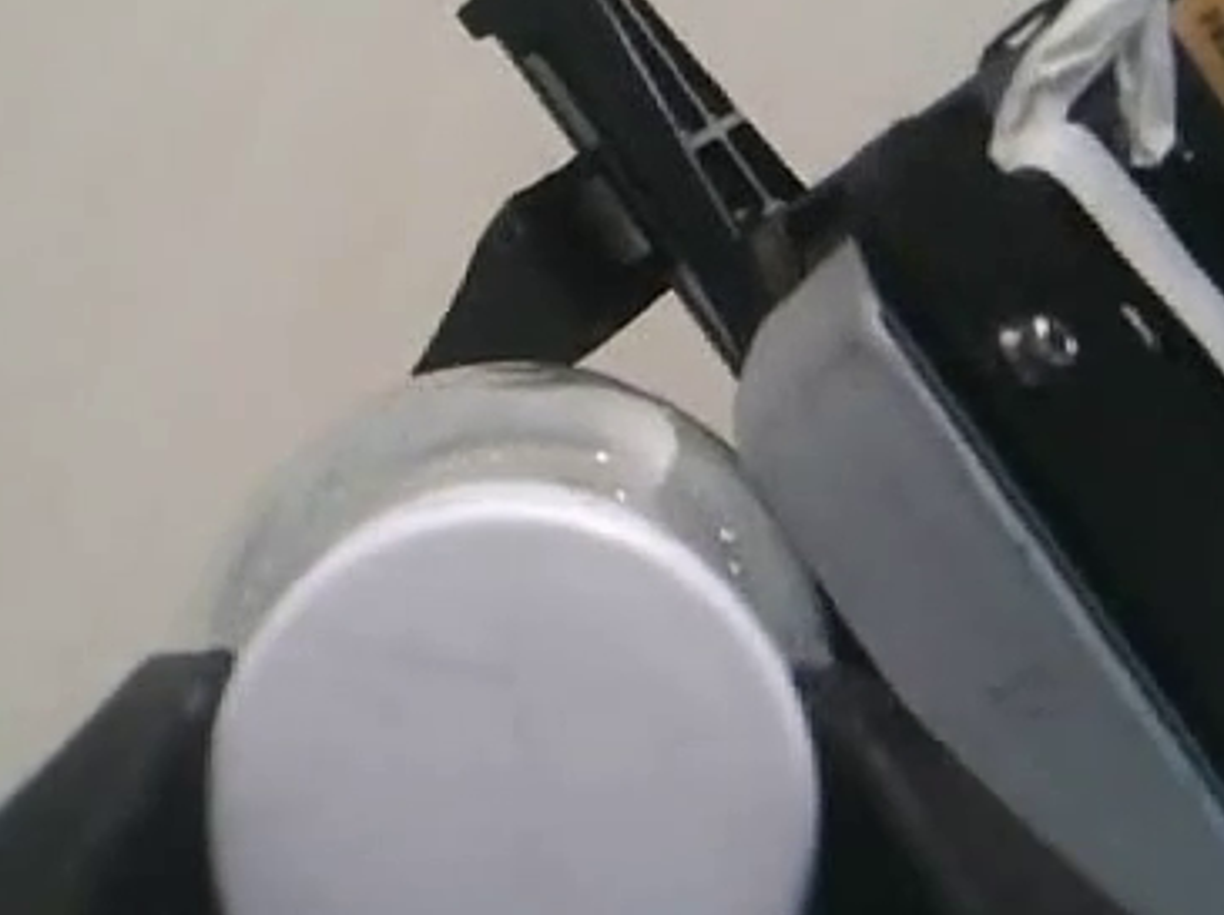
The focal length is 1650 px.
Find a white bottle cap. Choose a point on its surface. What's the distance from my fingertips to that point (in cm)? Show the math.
Where the fingertips would meet: pixel (529, 782), depth ≈ 12.0 cm
White bottle cap: pixel (514, 799), depth ≈ 9.6 cm
Ahead = object depth - fingertip depth = 9.6 - 12.0 = -2.4 cm
Right of the fingertips ≈ -0.1 cm
Down from the fingertips ≈ -0.5 cm
Distance = √(ahead² + right² + down²) = √((-2.4)² + (-0.1)² + (-0.5)²) = 2.5 cm
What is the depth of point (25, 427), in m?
0.37
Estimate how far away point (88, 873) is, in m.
0.08
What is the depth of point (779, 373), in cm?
16.6
